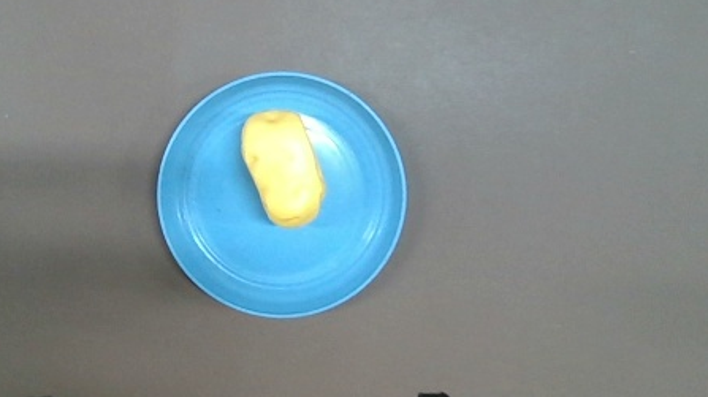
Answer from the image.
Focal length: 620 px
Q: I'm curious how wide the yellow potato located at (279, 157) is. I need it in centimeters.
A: 4.8 cm
